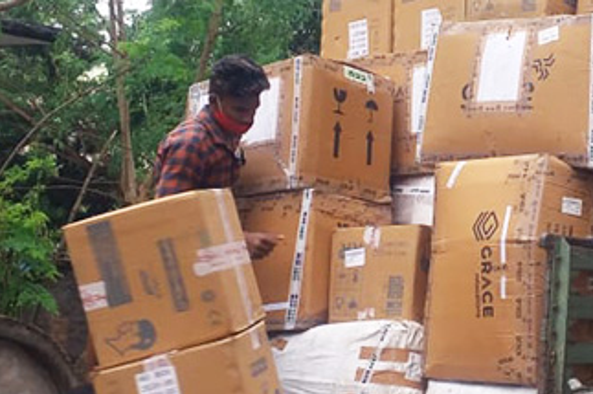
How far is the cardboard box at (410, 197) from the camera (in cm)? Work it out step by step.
Opposite edges: (413, 175), (413, 224)
Real size ≈ 18.3 cm
Size in the image = 224 - 175 = 49 px
Focal length ≈ 1140 px
Depth = focal length × real size / size in the image = 1140 × 18.3 / 49 = 425.8 cm
